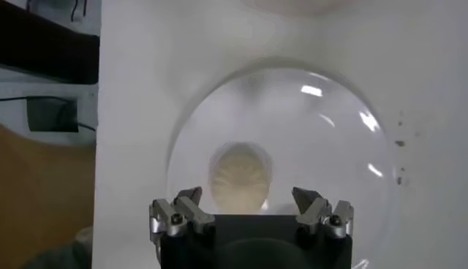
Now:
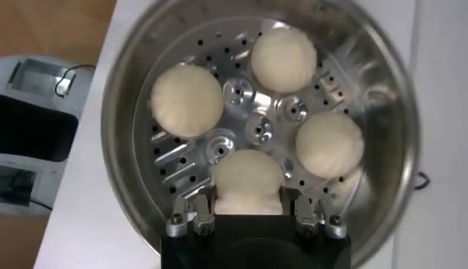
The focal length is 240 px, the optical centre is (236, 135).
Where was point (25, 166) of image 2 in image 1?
[66, 93]
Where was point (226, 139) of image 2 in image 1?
out of view
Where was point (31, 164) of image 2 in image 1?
[71, 91]
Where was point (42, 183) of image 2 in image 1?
[84, 107]
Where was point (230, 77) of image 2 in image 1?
out of view
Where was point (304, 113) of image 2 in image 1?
out of view
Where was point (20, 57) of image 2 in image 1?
out of view
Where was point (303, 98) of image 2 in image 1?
out of view
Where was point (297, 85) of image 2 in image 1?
out of view
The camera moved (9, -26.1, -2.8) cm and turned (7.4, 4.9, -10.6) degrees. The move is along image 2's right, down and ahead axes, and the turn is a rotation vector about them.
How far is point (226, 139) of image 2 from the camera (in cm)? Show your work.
In image 1: out of view, so can't triangulate
Estimated depth ≈ 27.4 cm
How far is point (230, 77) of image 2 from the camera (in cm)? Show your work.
In image 1: out of view, so can't triangulate
Estimated depth ≈ 28.4 cm
